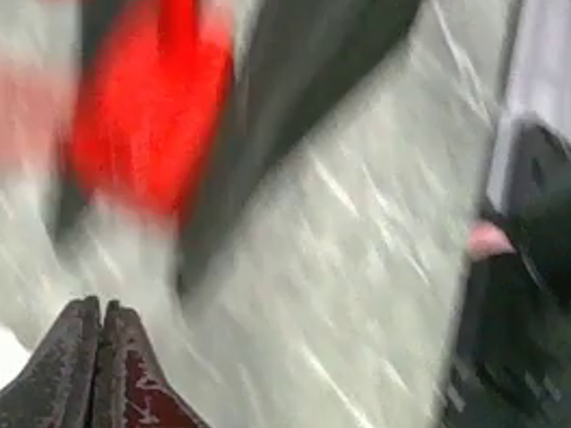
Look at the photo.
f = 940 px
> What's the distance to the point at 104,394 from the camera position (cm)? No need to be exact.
10
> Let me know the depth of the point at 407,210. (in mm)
558
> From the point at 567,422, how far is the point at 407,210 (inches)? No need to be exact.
6
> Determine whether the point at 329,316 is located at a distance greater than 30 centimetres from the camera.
yes
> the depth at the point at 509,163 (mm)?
620
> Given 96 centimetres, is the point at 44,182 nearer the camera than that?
yes
